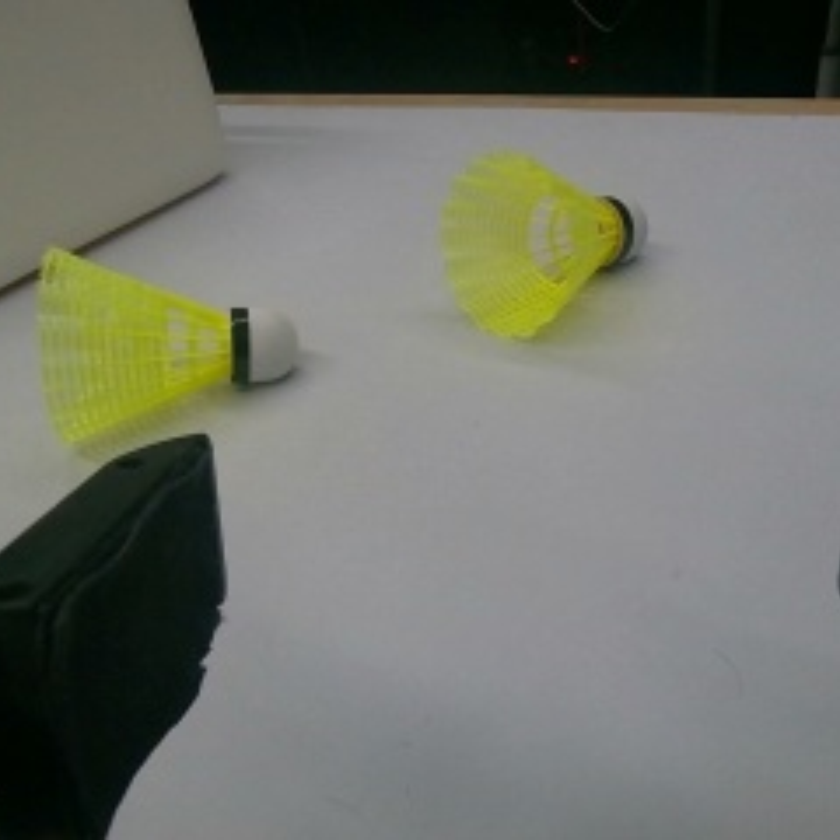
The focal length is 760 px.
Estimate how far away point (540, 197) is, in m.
0.28
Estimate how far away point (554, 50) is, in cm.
159.1
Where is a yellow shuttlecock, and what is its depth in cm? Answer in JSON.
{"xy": [533, 236], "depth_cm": 30.0}
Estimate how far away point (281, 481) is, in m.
0.23
